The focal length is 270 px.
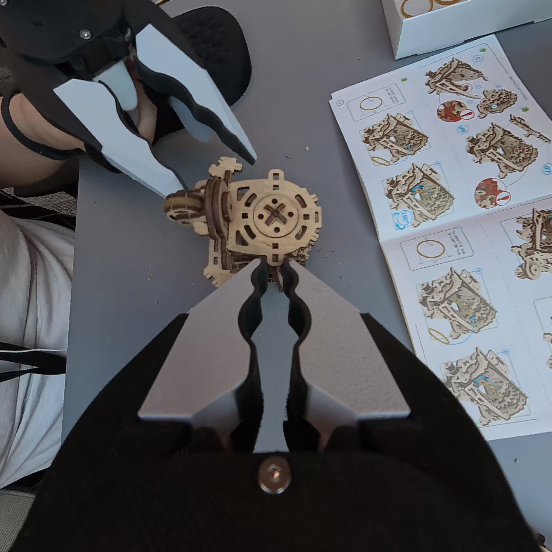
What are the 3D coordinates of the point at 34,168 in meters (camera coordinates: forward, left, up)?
(0.327, 0.281, 0.123)

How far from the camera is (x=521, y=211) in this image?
20.0cm

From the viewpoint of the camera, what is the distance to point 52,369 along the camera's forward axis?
11.18 inches

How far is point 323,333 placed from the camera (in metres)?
0.086

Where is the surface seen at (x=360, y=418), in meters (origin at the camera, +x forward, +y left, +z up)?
(0.062, -0.020, -0.034)

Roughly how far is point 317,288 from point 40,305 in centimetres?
32.7

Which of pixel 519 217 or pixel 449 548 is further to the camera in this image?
pixel 519 217

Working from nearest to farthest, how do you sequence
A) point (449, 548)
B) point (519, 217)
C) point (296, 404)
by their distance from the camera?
point (449, 548) < point (296, 404) < point (519, 217)

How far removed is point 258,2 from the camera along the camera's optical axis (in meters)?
0.311

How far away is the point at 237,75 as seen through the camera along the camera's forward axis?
276mm

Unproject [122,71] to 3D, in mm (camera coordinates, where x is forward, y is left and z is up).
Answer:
(195, 106, 140)

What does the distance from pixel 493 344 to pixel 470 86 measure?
0.207 m

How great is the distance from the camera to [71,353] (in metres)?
0.266

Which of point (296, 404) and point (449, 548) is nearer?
point (449, 548)

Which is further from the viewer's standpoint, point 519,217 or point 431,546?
point 519,217

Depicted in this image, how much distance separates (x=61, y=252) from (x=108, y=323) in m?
0.134

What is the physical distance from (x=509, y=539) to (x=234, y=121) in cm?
22.0

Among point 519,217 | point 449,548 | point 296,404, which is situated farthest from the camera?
point 519,217

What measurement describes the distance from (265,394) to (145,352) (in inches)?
6.20

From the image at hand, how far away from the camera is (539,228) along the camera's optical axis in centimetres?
19.1

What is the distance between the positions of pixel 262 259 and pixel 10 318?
29.5 centimetres

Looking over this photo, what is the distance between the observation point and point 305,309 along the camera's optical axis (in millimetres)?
97

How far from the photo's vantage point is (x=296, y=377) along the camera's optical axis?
7.3cm
